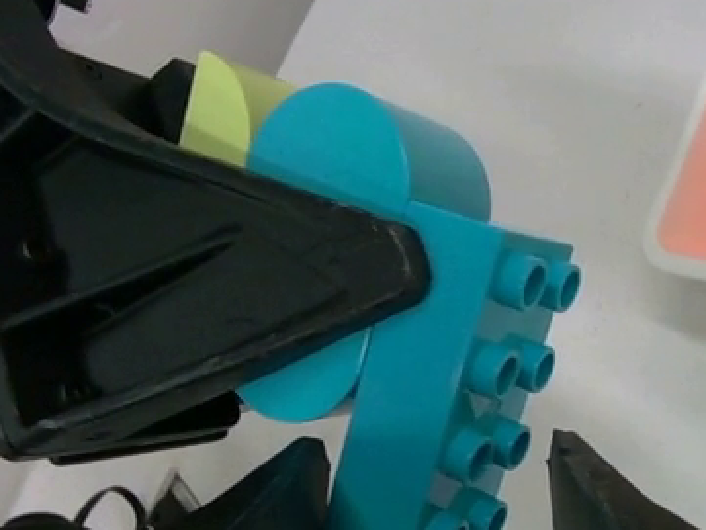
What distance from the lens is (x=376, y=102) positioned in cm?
13.8

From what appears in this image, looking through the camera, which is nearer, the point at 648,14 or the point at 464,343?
the point at 464,343

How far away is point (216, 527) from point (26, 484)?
0.682m

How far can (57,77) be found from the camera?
16.9 cm

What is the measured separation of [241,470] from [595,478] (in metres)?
0.409

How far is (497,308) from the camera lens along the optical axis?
0.127 meters

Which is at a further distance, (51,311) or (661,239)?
(661,239)

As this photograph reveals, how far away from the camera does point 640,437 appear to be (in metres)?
0.301

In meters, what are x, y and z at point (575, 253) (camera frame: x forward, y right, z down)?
(0.359, 0.106, -0.006)

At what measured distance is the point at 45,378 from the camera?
0.516 feet

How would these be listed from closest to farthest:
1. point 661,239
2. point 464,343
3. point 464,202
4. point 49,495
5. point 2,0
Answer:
point 464,343 → point 464,202 → point 2,0 → point 661,239 → point 49,495

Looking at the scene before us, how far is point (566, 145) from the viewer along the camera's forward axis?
38.8 cm

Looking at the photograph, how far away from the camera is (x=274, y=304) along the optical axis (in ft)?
0.450

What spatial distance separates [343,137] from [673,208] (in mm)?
166

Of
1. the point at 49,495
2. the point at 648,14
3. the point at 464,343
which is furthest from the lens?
the point at 49,495

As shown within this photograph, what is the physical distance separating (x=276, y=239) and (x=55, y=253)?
55 mm

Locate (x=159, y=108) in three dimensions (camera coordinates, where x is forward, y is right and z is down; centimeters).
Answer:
(21.5, -4.9, -4.0)

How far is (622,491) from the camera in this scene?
103 mm

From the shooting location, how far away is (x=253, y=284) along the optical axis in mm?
140

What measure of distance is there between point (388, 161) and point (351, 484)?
5.7 centimetres

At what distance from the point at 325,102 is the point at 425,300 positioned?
4.1cm

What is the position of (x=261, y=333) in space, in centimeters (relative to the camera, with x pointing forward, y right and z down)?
(13.8, -1.6, 1.2)

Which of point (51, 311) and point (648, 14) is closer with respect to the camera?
point (51, 311)
